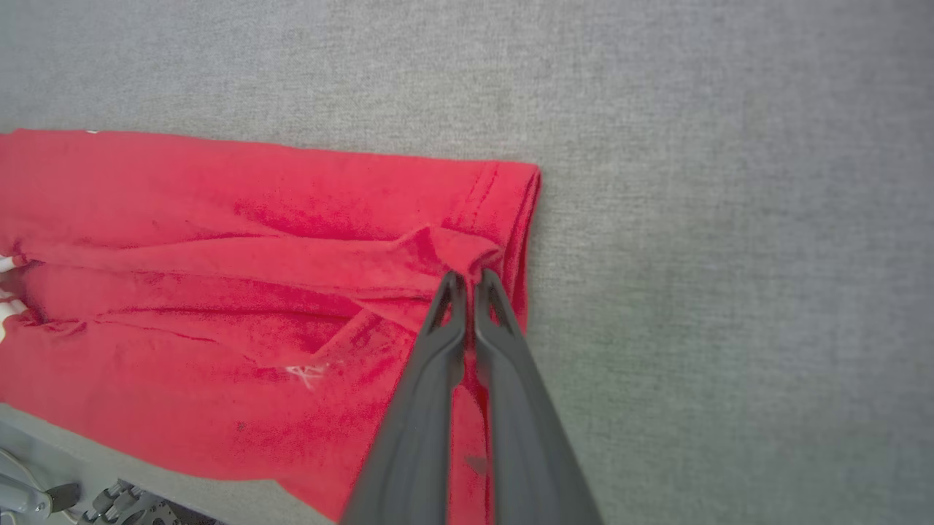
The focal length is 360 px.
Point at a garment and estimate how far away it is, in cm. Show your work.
Location: (235, 263)
Edges: (244, 478), (271, 145)
Size in pixels = √((271 − 244)² + (478 − 145)²) = 334 px
True size ≈ 14.3 cm
Distance = focal length × true size / size in pixels = 360 × 14.3 / 334 = 15.4 cm
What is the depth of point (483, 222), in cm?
12.2
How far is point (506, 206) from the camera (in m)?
0.122
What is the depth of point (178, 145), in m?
0.163
